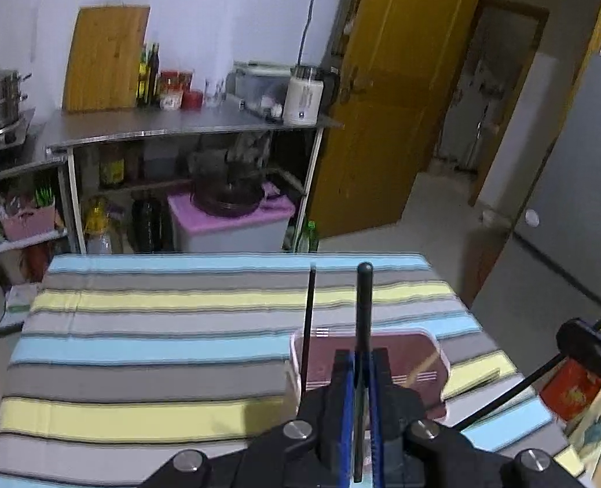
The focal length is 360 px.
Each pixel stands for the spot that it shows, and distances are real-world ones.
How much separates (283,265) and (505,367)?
41.9cm

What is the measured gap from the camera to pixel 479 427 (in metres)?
0.383

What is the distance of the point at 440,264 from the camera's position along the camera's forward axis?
2063 mm

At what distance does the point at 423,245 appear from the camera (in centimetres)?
222.4

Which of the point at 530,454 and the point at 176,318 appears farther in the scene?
the point at 176,318

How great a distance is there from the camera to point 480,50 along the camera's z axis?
3031 millimetres

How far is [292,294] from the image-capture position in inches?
22.52

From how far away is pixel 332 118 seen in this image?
1.566 m

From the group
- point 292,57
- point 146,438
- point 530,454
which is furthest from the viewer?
point 292,57

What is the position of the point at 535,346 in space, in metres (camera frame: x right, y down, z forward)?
(0.896, 0.393, 1.118)

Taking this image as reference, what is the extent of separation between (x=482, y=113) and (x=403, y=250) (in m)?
2.615

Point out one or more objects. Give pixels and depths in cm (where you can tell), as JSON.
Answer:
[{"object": "striped worktop", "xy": [161, 361], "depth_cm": 40.9}, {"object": "black chopstick", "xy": [363, 309]}, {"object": "pink utensil holder", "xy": [422, 350], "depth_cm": 34.3}]

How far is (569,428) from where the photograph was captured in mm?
969

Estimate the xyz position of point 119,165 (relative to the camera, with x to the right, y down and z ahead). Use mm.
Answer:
(-767, -333, 1335)

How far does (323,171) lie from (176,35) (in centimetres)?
96.5

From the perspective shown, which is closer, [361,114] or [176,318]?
[176,318]

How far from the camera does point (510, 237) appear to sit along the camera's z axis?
1.166 metres

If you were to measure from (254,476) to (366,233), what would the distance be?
2169mm
